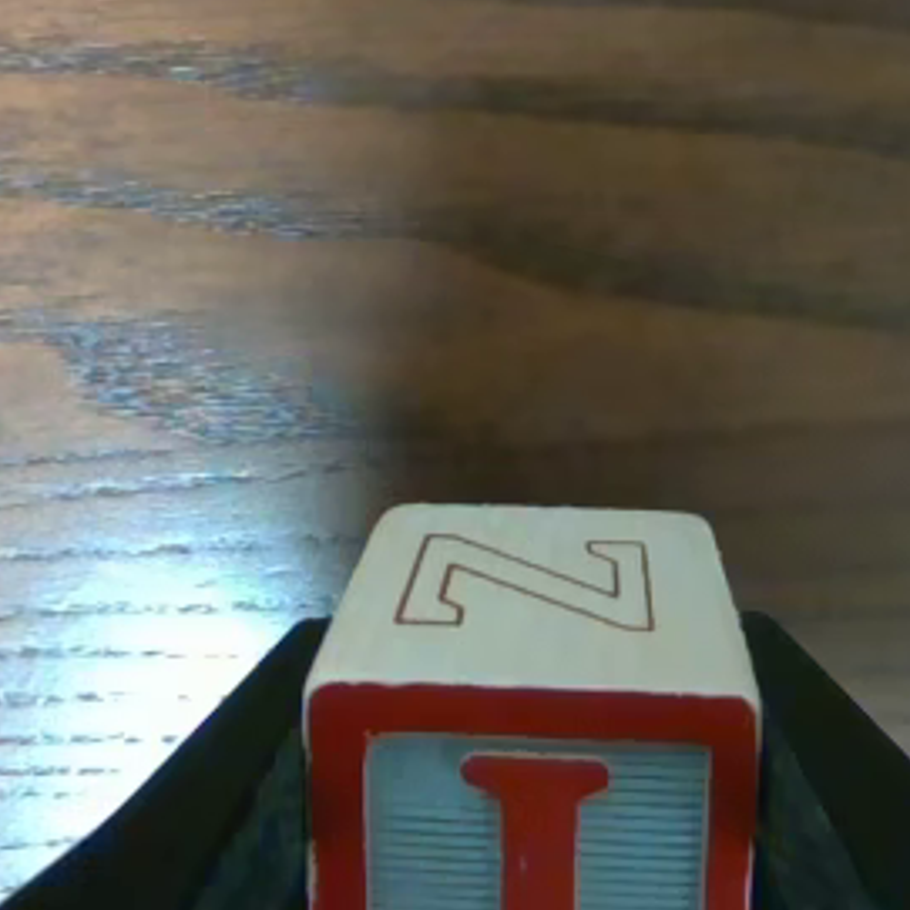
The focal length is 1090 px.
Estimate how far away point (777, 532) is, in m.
0.112
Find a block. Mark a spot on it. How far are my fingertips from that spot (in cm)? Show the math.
Where the fingertips would meet: at (515, 704), depth ≈ 9.5 cm
Block: at (532, 693), depth ≈ 7.1 cm
Ahead = object depth - fingertip depth = 7.1 - 9.5 = -2.4 cm
Right of the fingertips ≈ 0.1 cm
Down from the fingertips ≈ -0.9 cm
Total distance = √(ahead² + right² + down²) = √((-2.4)² + 0.1² + (-0.9)²) = 2.6 cm
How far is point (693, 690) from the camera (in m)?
0.072
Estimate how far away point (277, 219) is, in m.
0.112
